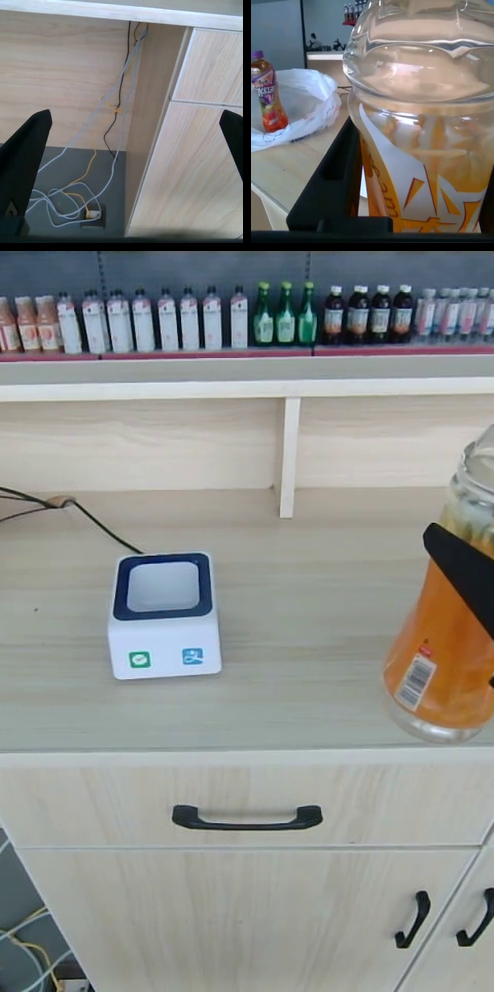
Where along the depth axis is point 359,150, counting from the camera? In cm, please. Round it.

10cm

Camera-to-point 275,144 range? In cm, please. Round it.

55cm

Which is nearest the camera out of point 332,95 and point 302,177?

point 302,177

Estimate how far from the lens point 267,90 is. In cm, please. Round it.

62cm

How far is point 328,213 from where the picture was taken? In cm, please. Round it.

7cm

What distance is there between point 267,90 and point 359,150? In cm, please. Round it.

60cm

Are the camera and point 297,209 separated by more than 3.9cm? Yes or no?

yes

